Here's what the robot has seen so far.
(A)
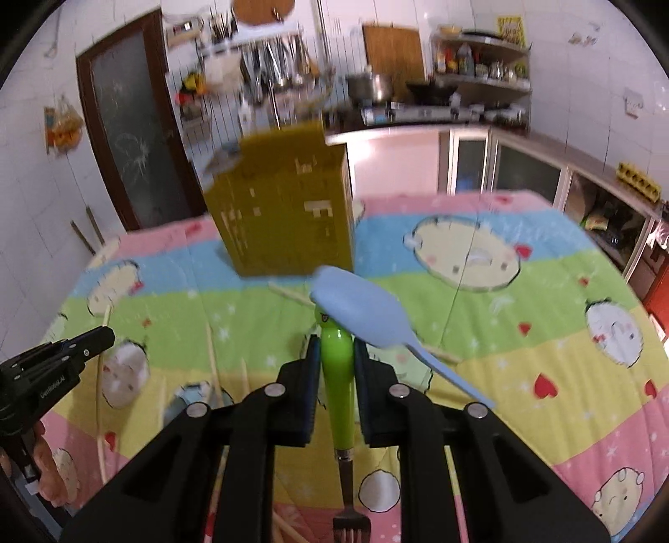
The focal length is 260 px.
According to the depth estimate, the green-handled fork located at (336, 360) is 10.8 centimetres from the camera.
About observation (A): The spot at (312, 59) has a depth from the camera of 109.7 centimetres.
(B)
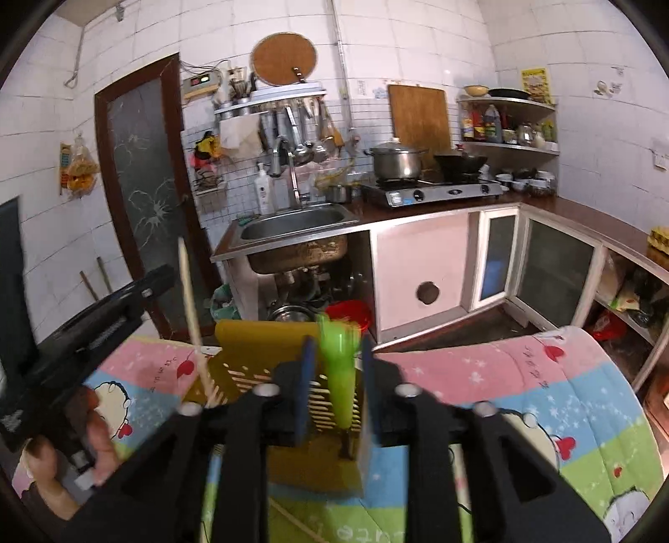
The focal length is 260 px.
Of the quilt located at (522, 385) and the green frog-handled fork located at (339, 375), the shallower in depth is the green frog-handled fork.
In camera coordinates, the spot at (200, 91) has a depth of 97.4 centimetres.
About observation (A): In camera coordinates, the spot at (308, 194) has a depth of 23.7 centimetres.
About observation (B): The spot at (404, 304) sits 126.6 centimetres from the camera.
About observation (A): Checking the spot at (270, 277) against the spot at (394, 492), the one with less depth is the spot at (394, 492).
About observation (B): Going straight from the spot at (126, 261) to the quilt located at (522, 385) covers 192.6 centimetres.
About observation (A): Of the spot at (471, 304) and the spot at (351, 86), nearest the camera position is the spot at (471, 304).
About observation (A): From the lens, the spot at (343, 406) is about 11.2 centimetres away.
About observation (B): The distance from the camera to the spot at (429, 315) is 135.7 centimetres.
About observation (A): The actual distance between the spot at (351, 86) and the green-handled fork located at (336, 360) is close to 137.5 centimetres.
